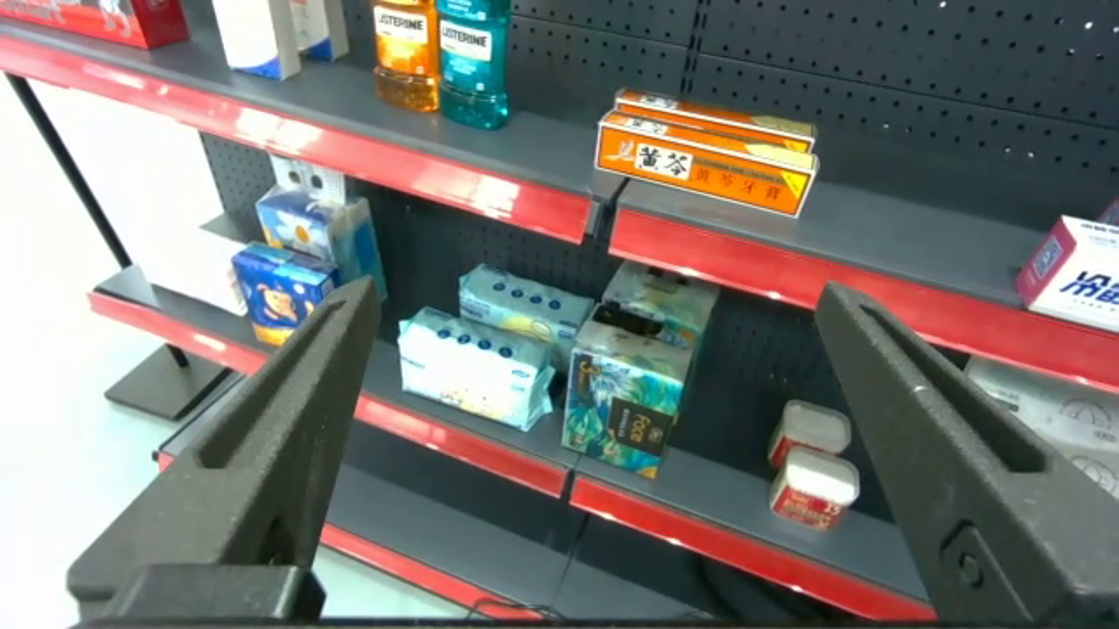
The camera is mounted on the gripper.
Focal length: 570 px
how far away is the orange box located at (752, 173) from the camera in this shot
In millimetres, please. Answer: 486 mm
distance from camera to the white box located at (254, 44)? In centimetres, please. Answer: 60.3 cm
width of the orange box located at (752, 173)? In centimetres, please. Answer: 4.9 cm
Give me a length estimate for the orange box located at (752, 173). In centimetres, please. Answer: 18.6 cm
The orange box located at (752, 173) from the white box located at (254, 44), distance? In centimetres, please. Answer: 52.9 cm
